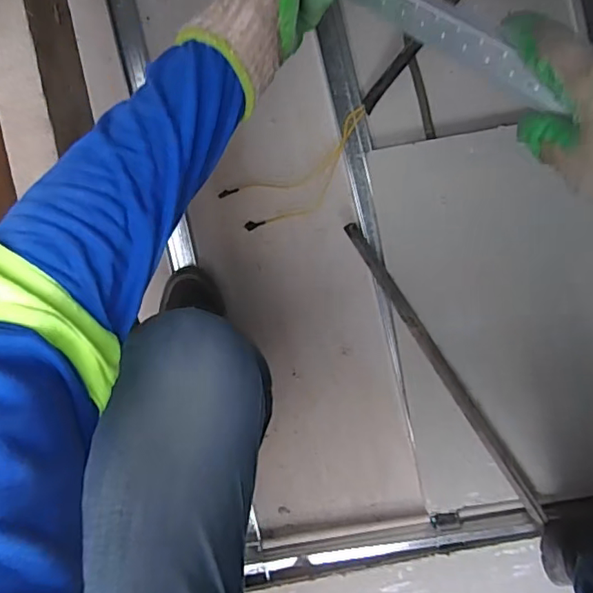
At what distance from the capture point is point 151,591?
1.114ft

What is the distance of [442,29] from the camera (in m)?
0.336

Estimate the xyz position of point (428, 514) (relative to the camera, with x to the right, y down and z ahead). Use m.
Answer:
(0.221, 0.363, 0.975)

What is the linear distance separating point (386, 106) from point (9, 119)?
0.629m

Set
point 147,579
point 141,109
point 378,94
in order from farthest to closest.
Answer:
point 378,94
point 147,579
point 141,109

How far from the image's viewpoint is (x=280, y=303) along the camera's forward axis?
0.941 metres

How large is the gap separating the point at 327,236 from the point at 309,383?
25.7 centimetres

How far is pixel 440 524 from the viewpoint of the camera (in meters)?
0.974

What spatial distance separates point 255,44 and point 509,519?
2.950 feet

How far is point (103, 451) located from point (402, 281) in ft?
2.221

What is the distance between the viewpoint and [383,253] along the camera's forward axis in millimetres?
925

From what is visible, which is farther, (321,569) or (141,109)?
(321,569)

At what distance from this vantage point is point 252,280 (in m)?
0.931

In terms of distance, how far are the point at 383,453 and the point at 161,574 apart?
679 mm

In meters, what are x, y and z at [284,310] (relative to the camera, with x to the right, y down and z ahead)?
(-0.023, 0.021, 0.943)

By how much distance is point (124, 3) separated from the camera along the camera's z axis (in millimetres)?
858

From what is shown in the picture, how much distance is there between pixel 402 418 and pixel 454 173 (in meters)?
0.422

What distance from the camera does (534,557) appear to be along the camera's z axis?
0.956 meters

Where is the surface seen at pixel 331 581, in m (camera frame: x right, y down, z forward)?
(0.055, 0.478, 0.978)

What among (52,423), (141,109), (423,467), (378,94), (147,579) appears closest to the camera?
(52,423)

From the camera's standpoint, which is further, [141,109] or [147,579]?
[147,579]

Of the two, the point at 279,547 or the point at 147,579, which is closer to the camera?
the point at 147,579

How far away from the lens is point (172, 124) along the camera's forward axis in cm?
30.4
